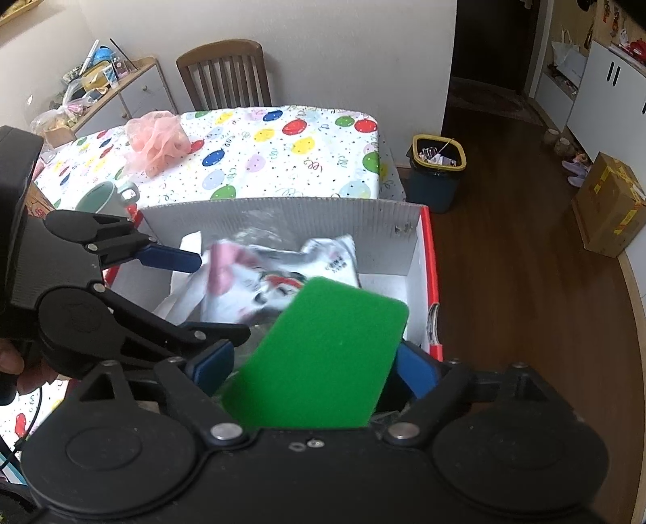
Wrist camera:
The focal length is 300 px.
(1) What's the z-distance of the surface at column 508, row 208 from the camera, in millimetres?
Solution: 1279mm
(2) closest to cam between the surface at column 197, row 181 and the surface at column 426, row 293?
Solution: The surface at column 426, row 293
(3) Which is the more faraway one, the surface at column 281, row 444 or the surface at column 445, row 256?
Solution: The surface at column 445, row 256
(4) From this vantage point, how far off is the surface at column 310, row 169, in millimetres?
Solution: 423mm
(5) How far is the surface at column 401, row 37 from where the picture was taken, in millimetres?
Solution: 829mm
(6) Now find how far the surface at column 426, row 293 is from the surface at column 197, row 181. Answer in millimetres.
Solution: 396mm
